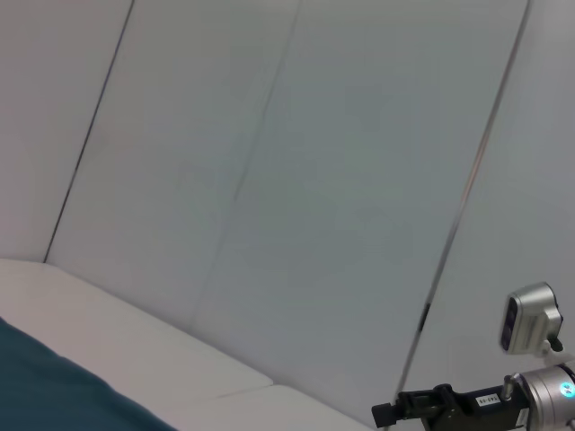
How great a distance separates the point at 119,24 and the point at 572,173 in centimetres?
91.7

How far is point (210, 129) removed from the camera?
1056 mm

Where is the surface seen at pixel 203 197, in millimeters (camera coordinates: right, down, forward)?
(-148, -41, 1041)

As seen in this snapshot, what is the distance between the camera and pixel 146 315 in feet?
3.378

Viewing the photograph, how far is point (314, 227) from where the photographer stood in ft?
3.042

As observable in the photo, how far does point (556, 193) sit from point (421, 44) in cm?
31.6

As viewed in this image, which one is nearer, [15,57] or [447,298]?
[447,298]

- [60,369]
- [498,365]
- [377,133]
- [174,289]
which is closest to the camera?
[60,369]

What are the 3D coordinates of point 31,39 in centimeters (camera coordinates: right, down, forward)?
(-45.4, -32.9, 100.7)

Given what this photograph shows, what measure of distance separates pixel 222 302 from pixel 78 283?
1.021ft

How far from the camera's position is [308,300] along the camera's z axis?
911 mm

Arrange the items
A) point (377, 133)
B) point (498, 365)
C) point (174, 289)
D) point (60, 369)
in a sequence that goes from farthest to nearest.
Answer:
point (174, 289), point (377, 133), point (498, 365), point (60, 369)

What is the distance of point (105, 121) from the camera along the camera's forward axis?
46.08 inches

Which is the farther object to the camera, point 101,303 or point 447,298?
point 101,303

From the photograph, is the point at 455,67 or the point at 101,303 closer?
the point at 455,67

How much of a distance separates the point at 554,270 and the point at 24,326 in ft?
2.360

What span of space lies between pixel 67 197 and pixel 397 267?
72.8 cm

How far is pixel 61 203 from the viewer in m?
1.175

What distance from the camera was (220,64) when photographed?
3.504 ft

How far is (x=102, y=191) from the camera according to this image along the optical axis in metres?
1.148

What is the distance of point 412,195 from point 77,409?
0.560m

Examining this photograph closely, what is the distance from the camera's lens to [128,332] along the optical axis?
2.867 feet

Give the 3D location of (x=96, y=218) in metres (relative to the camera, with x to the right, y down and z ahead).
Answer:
(-0.385, -0.002, 1.145)
